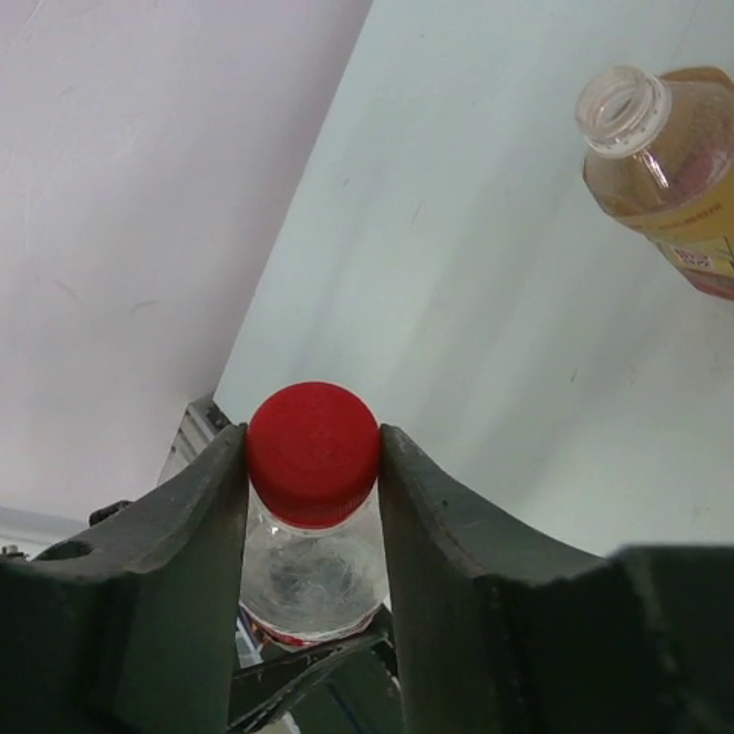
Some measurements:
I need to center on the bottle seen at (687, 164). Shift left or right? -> right
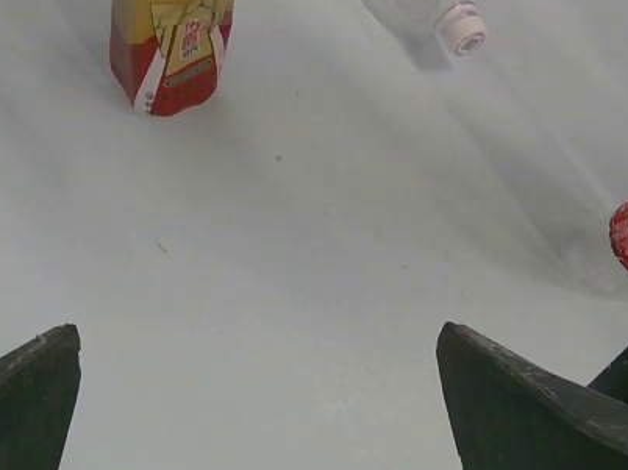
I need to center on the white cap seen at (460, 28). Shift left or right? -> right
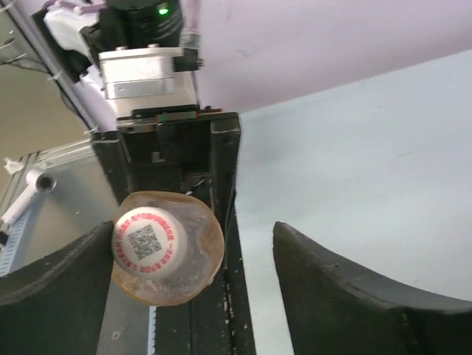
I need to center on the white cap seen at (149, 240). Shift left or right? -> left
